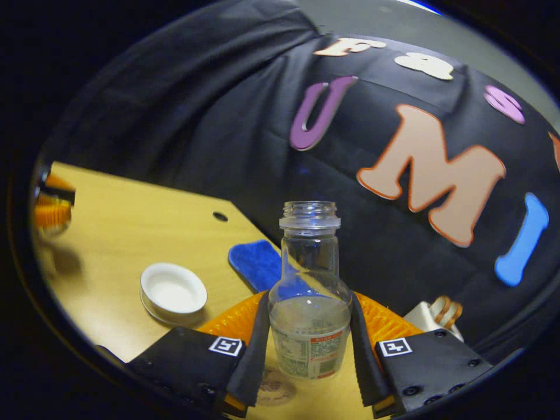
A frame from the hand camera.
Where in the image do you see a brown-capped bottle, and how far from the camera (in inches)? No brown-capped bottle in view, so I can't say.
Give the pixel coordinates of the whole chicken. I don't see a whole chicken.
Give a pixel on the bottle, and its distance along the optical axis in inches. (x=309, y=294), 4 in
